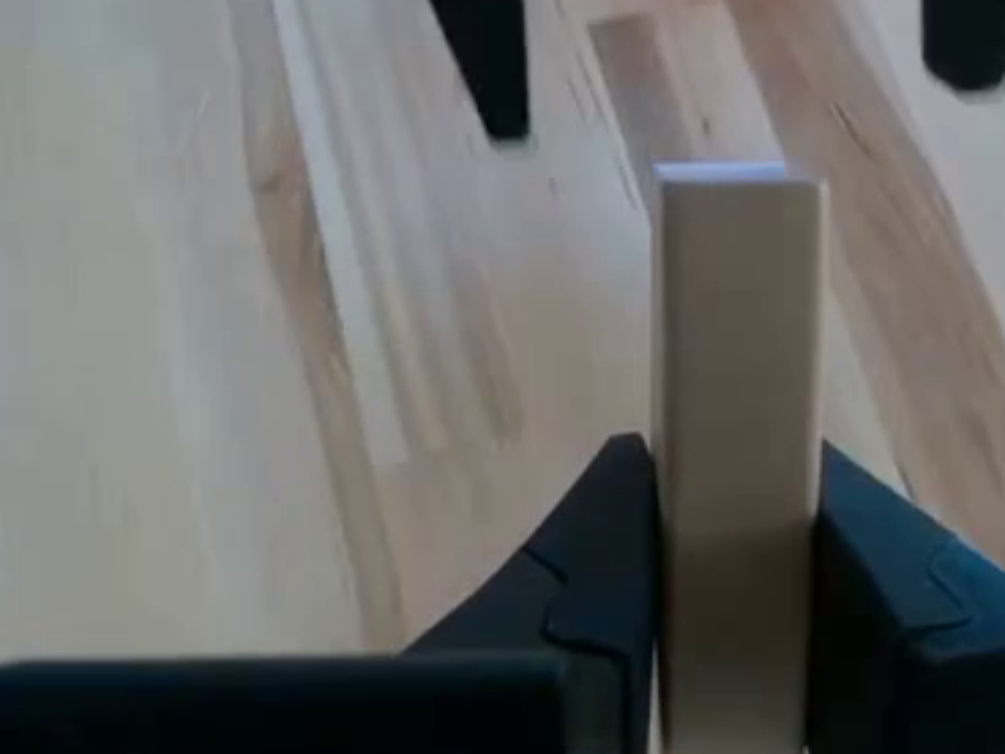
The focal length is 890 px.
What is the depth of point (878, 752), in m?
0.064
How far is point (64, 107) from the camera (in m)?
0.244
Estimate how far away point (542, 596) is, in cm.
6.7
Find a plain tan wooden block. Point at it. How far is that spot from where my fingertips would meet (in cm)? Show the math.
Where the fingertips would meet: pixel (713, 472), depth ≈ 10.9 cm
Plain tan wooden block: pixel (738, 266), depth ≈ 7.9 cm
Ahead = object depth - fingertip depth = 7.9 - 10.9 = -3.0 cm
Right of the fingertips ≈ -0.1 cm
Down from the fingertips ≈ -2.3 cm
Distance = √(ahead² + right² + down²) = √((-3.0)² + (-0.1)² + (-2.3)²) = 3.8 cm
